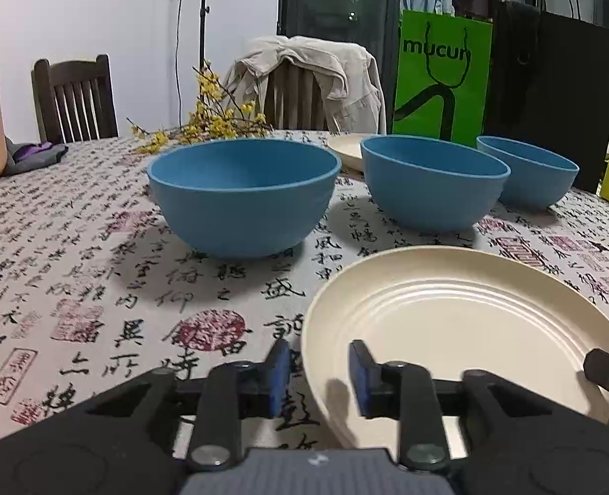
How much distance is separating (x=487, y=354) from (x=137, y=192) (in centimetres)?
41.5

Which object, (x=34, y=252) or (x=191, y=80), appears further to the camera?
(x=191, y=80)

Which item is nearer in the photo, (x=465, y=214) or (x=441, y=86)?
(x=465, y=214)

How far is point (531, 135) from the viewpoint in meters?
0.582

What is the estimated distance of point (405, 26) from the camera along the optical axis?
1.890 feet

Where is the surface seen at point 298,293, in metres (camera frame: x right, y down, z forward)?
(-0.004, 0.031, 0.252)

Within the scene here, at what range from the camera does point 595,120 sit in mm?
495

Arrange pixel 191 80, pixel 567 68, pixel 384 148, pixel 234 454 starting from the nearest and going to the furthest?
pixel 234 454 < pixel 384 148 < pixel 567 68 < pixel 191 80

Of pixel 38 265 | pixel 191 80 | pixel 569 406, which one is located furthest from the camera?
pixel 191 80

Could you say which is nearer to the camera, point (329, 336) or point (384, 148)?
point (329, 336)

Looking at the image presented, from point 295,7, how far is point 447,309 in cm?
212.1

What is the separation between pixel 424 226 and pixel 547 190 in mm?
204

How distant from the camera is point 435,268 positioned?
0.822 ft

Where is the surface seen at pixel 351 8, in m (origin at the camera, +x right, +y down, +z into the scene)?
(0.260, -1.421, 1.837)

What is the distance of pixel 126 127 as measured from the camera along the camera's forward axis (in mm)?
1393

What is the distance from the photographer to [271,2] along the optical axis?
5.575 feet

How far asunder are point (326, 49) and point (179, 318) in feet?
4.229

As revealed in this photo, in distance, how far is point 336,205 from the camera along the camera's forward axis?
39.4 centimetres

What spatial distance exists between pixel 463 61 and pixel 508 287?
52.4 cm

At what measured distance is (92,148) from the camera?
0.661 metres

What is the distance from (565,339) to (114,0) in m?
1.654

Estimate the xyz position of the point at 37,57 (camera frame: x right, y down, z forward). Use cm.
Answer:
(-75.4, -53.5, 72.4)

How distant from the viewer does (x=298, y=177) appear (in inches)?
13.09
